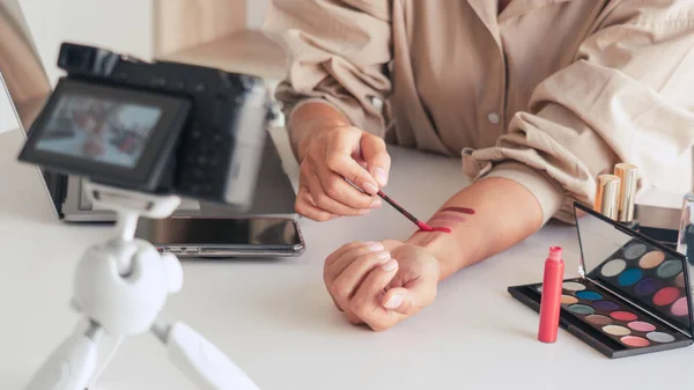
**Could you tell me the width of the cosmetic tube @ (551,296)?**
14 mm

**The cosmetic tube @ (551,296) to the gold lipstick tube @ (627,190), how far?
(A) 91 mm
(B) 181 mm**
(B) 181 mm

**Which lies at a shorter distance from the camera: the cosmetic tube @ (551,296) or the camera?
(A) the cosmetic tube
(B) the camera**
(B) the camera

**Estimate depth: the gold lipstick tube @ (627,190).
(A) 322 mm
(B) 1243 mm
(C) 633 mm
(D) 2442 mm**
(B) 1243 mm

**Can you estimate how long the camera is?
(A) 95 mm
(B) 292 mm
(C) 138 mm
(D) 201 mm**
(C) 138 mm

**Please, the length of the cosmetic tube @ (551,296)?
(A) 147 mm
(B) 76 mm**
(B) 76 mm

